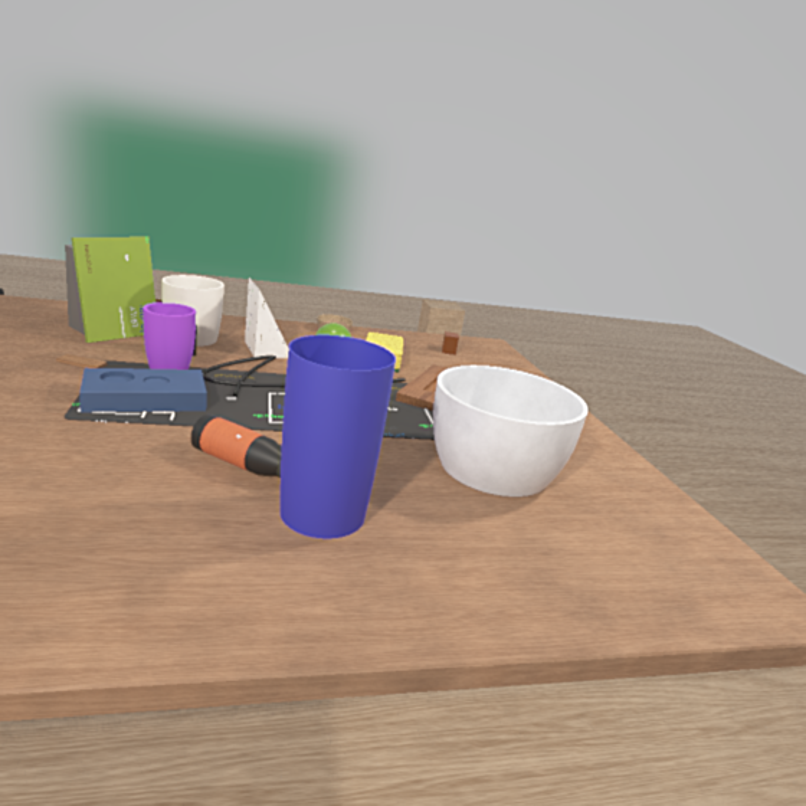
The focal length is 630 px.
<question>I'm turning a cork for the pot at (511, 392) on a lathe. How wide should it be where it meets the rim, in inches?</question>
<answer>6.9 inches</answer>
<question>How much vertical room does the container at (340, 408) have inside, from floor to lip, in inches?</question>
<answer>6.8 inches</answer>
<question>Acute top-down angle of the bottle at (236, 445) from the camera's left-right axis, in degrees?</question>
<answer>27 degrees</answer>
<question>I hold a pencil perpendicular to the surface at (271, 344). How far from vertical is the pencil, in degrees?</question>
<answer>90 degrees</answer>
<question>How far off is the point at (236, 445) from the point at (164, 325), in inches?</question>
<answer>10.7 inches</answer>
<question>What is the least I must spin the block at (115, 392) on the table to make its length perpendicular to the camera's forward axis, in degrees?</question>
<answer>21 degrees</answer>
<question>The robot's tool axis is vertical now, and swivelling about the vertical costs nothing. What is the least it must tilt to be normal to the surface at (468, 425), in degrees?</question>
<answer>88 degrees</answer>
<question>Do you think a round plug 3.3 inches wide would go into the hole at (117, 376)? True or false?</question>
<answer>false</answer>
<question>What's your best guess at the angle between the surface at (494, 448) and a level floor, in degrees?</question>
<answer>84 degrees</answer>
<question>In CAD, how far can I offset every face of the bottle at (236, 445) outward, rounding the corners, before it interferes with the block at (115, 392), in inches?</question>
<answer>3.4 inches</answer>
